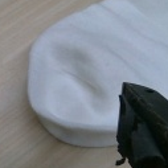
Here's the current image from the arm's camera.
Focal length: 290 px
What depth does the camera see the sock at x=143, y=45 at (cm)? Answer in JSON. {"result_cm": 18.7}
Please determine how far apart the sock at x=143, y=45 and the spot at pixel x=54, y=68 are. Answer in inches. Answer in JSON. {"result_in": 2.5}
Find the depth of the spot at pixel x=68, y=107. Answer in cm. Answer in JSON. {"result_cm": 14.2}
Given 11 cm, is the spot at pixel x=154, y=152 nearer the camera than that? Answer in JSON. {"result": true}
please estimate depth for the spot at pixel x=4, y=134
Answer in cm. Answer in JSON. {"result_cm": 14.1}
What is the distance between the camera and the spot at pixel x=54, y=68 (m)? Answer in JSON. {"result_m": 0.152}
